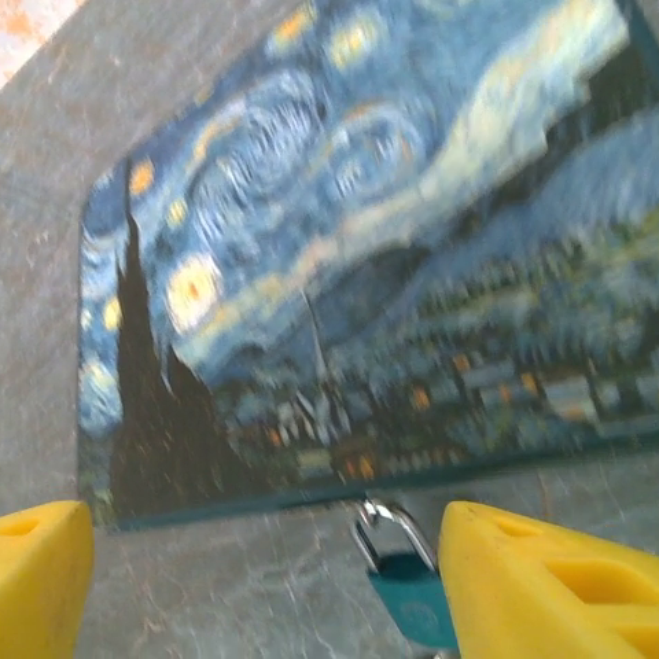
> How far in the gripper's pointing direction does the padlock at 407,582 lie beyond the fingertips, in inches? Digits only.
1.1
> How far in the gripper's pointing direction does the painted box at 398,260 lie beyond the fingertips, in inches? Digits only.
1.4
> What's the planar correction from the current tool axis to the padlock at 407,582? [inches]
right 1.5; down 1.9
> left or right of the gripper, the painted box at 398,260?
right
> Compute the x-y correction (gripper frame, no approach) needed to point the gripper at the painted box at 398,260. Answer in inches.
right 1.1; up 1.4
